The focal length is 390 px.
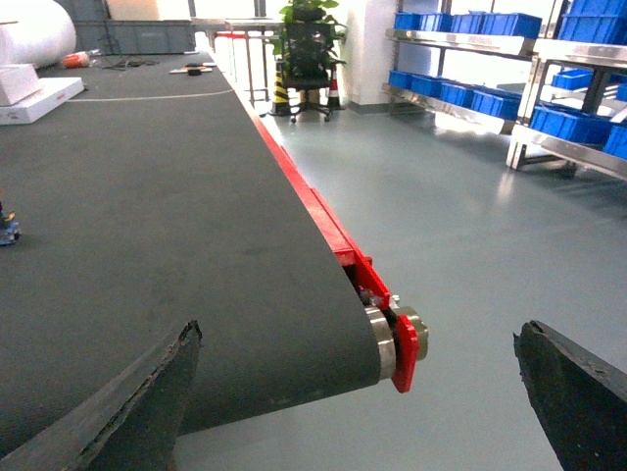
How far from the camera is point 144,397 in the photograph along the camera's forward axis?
0.072 meters

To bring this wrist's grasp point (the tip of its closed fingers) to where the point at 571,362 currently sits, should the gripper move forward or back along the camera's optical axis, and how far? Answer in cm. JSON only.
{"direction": "back", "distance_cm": 1.9}

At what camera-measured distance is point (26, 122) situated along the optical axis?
3.611ft

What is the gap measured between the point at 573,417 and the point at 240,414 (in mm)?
352

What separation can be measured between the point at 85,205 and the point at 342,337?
20.34 inches

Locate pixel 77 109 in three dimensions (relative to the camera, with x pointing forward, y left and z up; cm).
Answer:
(126.4, 78.1, 43.8)

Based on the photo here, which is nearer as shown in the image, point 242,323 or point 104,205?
point 242,323

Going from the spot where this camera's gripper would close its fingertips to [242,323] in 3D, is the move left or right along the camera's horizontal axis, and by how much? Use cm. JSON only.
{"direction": "left", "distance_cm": 9.1}

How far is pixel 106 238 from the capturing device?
22.33 inches

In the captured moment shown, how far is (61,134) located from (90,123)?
0.123 meters

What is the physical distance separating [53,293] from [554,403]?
1.699ft

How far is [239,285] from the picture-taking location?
477 mm

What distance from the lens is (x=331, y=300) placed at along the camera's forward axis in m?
0.454

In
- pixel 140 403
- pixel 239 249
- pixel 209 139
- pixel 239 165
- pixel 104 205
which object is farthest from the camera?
pixel 209 139

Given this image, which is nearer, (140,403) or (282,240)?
(140,403)

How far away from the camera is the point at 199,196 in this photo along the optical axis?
2.304 ft

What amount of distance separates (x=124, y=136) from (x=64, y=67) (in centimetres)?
151.1

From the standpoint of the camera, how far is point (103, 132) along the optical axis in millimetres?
1039

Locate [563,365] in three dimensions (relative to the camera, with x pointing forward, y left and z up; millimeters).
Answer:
(83, -52, -26)

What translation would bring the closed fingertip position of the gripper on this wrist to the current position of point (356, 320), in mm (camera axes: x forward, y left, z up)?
(332, -31, -60)

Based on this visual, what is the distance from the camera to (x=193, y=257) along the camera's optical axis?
0.526 m

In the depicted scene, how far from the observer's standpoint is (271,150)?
92.6 cm

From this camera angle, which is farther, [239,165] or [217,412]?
[239,165]

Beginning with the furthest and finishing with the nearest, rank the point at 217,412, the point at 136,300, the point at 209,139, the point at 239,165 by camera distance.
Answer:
the point at 209,139
the point at 239,165
the point at 136,300
the point at 217,412

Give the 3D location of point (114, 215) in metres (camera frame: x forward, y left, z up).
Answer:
(0.633, 0.332, 0.048)

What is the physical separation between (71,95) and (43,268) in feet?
3.898

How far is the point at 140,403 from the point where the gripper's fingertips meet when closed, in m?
0.052
